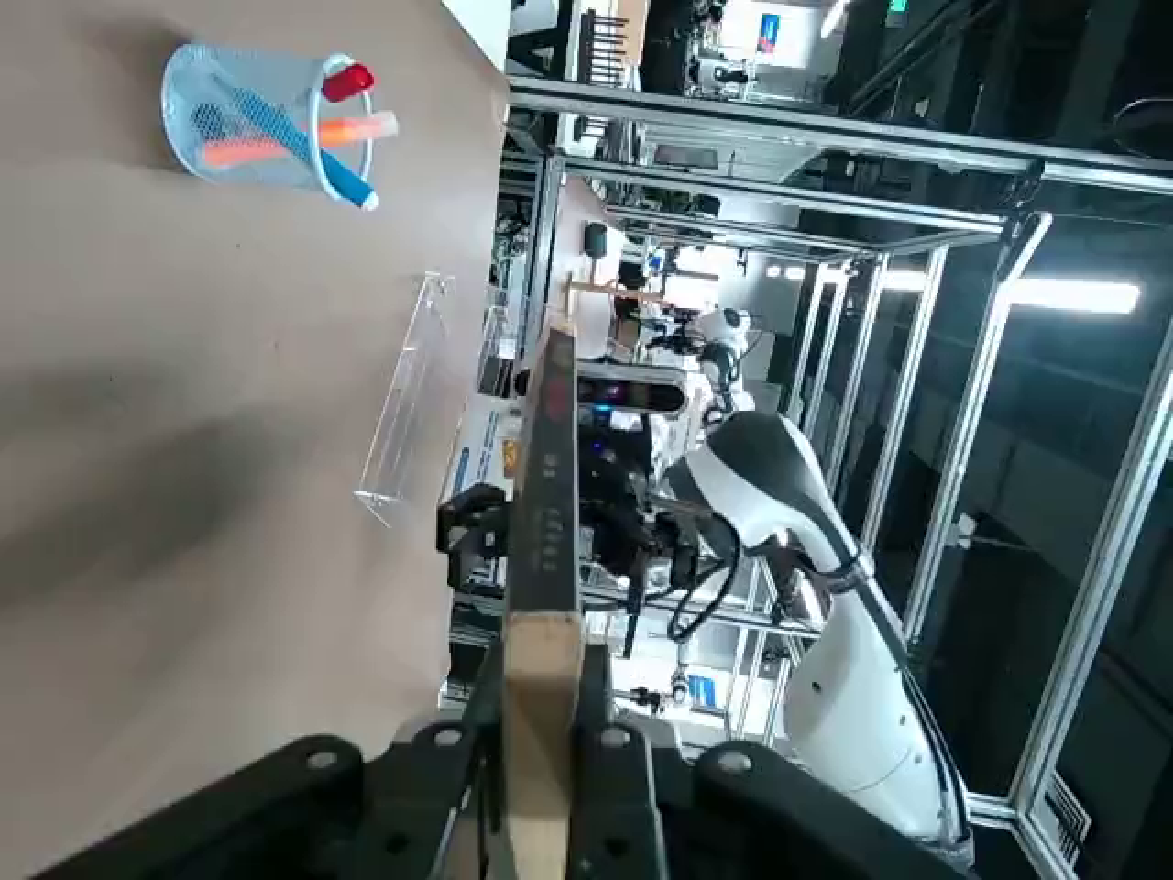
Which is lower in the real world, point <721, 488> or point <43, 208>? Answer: point <43, 208>
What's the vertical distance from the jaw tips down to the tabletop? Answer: 30.9 cm
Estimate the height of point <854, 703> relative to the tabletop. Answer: 52.7 cm
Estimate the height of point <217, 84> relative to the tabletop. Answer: 2.3 cm
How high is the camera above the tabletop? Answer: 32.0 cm
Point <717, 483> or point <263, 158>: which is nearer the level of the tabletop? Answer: point <263, 158>
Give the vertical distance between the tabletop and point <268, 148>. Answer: 5.2 cm
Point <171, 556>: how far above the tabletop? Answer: 0.0 cm
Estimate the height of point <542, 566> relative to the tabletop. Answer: 30.7 cm
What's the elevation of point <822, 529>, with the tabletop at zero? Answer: 47.9 cm
